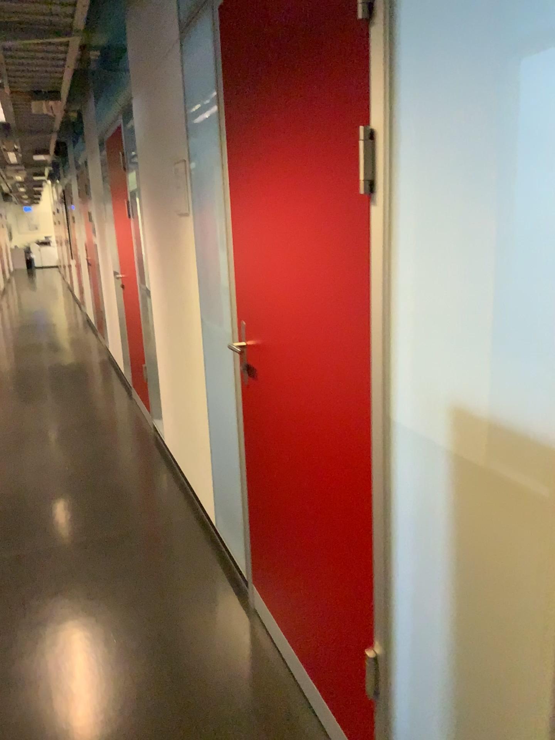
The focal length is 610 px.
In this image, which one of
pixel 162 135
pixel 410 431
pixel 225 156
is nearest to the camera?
pixel 410 431

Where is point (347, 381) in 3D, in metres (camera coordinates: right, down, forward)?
(0.16, 0.04, 1.38)

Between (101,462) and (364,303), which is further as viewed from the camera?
(101,462)

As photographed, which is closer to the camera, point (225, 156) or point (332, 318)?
point (332, 318)

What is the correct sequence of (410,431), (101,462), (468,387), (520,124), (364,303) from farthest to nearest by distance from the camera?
(101,462) > (364,303) > (410,431) > (468,387) > (520,124)

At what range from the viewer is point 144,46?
2.94 m

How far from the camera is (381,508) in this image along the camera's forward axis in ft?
4.27

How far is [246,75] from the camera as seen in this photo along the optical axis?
174 cm

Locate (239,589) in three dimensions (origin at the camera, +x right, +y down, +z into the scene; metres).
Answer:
(-0.14, 0.90, 2.43)

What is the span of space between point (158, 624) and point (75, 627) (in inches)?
12.3

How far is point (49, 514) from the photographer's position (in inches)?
126

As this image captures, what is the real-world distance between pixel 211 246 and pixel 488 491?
164cm

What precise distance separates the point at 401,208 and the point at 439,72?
23 centimetres

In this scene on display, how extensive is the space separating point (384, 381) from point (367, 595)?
0.52m

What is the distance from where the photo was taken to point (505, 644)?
97 centimetres

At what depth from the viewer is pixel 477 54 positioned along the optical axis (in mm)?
871

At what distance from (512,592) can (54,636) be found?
6.14 ft

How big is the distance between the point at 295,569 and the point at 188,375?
1519mm

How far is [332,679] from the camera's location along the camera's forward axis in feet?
5.51

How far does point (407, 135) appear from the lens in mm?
1062

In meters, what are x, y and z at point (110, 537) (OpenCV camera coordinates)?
(-0.79, 0.84, 2.93)

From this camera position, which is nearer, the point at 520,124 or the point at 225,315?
the point at 520,124

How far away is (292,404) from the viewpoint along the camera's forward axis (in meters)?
1.71
